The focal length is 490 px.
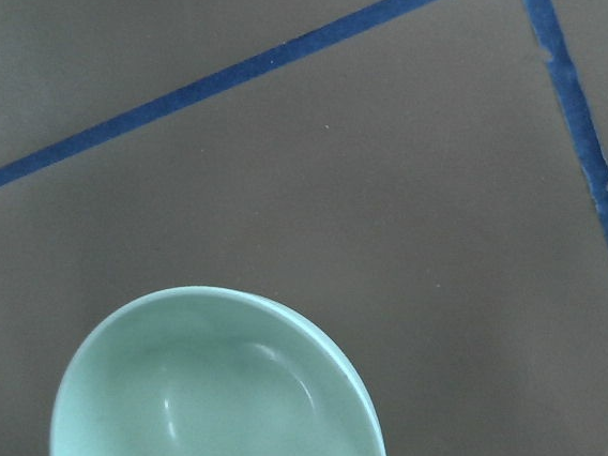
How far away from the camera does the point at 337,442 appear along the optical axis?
212 millimetres

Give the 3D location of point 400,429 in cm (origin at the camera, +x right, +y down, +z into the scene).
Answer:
(4.2, 8.8, 21.6)

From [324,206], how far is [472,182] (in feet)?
0.21

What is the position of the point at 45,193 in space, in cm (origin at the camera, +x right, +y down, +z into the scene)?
(-14.1, -1.9, 27.2)

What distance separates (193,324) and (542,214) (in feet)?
0.50

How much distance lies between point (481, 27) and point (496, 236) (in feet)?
0.29

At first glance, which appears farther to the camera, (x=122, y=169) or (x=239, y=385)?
(x=122, y=169)

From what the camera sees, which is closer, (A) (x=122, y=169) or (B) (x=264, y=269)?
(B) (x=264, y=269)

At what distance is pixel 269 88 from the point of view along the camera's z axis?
0.768 feet

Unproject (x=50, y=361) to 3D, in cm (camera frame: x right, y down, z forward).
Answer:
(-13.7, 7.2, 27.1)

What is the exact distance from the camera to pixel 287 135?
23.1cm

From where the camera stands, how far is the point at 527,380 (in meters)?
0.20

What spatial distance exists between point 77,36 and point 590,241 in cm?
26.8

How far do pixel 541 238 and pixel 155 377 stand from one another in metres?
0.18

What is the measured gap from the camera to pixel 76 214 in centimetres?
26.6

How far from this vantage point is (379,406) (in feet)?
0.72

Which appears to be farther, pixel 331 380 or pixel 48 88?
pixel 48 88

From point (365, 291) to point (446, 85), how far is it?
3.79 inches

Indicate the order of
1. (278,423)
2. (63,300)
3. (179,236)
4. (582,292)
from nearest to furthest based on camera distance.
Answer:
(582,292) < (278,423) < (179,236) < (63,300)

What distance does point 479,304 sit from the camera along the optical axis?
20.7 cm

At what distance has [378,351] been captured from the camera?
0.719ft

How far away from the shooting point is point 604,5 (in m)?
0.19

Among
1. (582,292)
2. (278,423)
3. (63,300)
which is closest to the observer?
(582,292)
